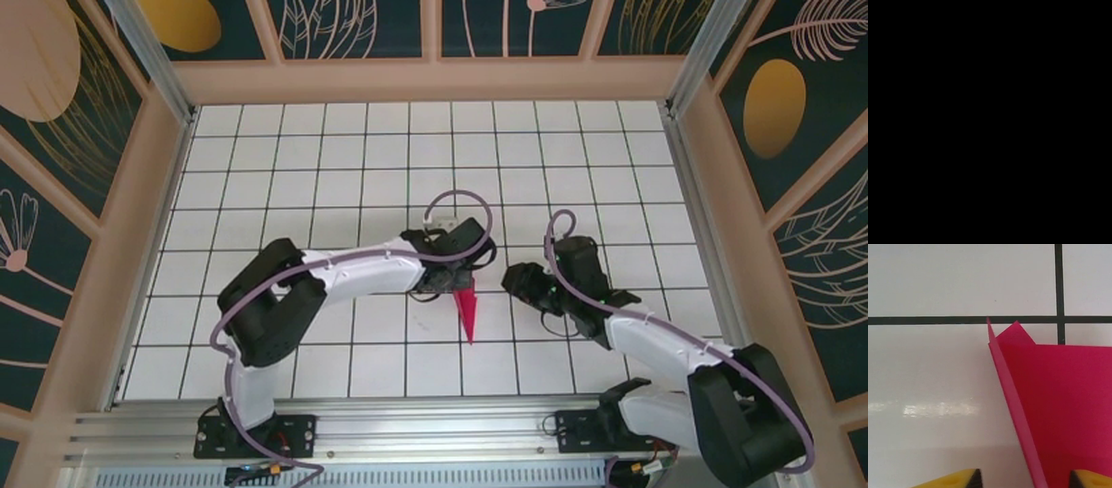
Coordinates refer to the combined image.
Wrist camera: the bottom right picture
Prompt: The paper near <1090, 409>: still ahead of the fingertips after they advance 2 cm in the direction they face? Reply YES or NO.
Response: YES

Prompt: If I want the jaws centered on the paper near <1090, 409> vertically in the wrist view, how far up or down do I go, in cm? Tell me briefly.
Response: Approximately 1.1 cm up.

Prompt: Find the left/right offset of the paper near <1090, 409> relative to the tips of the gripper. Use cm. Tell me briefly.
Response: 3.2 cm to the right, approximately.

